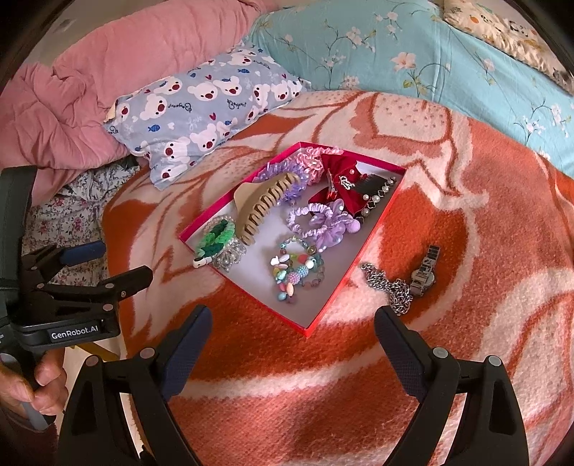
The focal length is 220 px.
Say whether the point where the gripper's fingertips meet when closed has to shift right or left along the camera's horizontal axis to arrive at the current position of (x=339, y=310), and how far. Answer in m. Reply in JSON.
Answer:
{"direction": "right", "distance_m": 0.048}

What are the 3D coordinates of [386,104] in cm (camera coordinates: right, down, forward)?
(23.8, -35.5, 43.2)

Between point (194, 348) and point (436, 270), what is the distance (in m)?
0.260

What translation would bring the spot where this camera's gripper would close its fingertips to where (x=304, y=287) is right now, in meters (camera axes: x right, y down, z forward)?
(0.013, 0.007, 0.100)

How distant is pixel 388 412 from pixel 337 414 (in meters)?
0.042

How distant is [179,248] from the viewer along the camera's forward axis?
0.289 m

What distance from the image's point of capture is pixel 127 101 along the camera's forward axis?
1.135 feet

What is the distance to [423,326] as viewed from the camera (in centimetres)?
17.9

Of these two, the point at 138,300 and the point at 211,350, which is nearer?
the point at 211,350

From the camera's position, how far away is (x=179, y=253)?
282 mm

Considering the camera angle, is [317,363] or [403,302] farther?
[403,302]

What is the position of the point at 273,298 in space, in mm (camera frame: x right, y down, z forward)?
(-19, 55, 227)

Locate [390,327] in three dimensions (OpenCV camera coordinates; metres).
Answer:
(0.046, 0.038, 0.090)

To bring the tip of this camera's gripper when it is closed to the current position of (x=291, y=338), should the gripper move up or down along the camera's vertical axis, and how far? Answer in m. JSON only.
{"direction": "down", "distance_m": 0.052}

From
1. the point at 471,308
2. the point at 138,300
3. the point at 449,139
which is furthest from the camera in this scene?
the point at 449,139

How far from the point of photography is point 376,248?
10.14 inches

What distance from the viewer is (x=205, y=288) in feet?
0.803

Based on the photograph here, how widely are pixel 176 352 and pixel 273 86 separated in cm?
67.6

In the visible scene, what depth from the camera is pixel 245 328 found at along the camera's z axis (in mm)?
206

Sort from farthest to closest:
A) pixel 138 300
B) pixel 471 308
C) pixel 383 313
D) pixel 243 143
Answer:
pixel 243 143 > pixel 138 300 > pixel 471 308 > pixel 383 313

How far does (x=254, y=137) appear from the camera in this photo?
0.507 m

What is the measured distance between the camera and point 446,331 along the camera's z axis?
16.1 centimetres

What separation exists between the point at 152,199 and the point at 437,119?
26.58 inches

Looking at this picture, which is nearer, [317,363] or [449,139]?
[317,363]

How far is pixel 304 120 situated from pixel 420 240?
42.2 centimetres

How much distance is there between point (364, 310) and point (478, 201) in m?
0.288

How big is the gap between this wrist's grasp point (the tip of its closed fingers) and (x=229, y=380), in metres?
0.104
